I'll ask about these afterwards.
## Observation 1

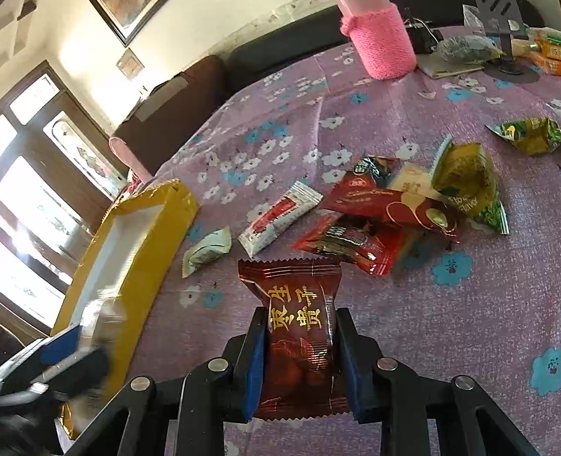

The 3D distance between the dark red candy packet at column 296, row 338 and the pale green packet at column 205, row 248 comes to 0.14 meters.
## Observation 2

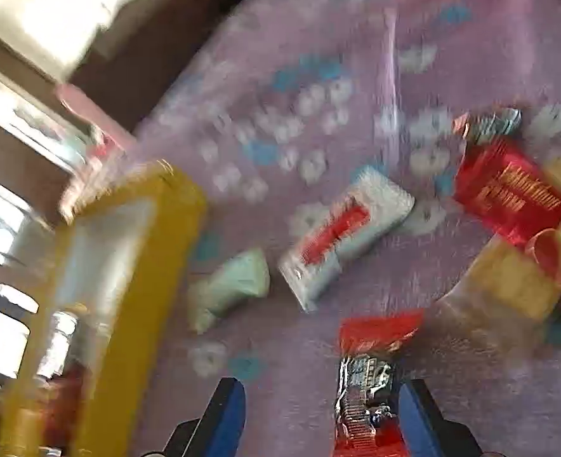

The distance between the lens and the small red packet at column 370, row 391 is 0.13 meters.
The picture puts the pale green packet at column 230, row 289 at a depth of 0.21 meters.
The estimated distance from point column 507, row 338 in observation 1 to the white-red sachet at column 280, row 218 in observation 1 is 0.17 meters.
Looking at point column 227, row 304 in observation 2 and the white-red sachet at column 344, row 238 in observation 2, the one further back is point column 227, row 304 in observation 2.
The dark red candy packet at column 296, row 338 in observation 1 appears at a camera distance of 0.09 meters.
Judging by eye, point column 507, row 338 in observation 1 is 0.08 meters from the camera.
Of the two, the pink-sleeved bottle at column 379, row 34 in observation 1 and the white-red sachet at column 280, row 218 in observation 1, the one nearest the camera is the white-red sachet.
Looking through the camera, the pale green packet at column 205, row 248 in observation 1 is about 0.21 meters away.
